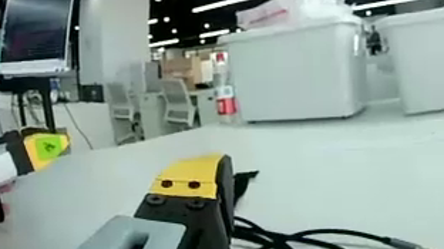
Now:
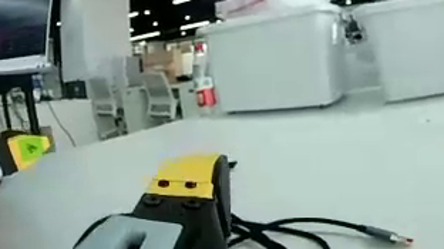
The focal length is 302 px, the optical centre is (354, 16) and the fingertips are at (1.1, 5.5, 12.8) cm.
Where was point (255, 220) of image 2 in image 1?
[278, 230]
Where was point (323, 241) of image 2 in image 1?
out of view
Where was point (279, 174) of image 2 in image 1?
[302, 185]
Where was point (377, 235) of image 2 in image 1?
[402, 247]
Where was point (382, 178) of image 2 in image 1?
[405, 190]
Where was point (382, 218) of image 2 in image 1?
[406, 230]
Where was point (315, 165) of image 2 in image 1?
[337, 177]
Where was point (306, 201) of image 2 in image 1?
[331, 213]
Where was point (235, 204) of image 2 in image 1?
[251, 212]
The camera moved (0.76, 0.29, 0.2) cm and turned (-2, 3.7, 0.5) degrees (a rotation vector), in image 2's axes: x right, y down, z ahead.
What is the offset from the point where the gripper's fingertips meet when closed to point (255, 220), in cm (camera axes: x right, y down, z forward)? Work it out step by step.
Match in image 1: (278, 230)
Lens distortion: too large to triangulate
Estimated depth ≈ 20.4 cm
Right of the camera ≈ -8.5 cm
Down from the camera ≈ 17.4 cm
Offset = (right, down, depth) - fingertips = (-8.5, 17.4, 20.4) - (1.1, 5.5, 12.8) = (-9.6, 11.9, 7.6) cm
Is that point where the fingertips would close? no
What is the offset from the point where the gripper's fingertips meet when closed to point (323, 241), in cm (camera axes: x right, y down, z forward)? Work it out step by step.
Match in image 1: out of view, so can't triangulate
Estimated depth ≈ 16.3 cm
Right of the camera ≈ -2.1 cm
Down from the camera ≈ 15.4 cm
Offset = (right, down, depth) - fingertips = (-2.1, 15.4, 16.3) - (1.1, 5.5, 12.8) = (-3.2, 9.9, 3.5) cm
Is that point where the fingertips would close? no
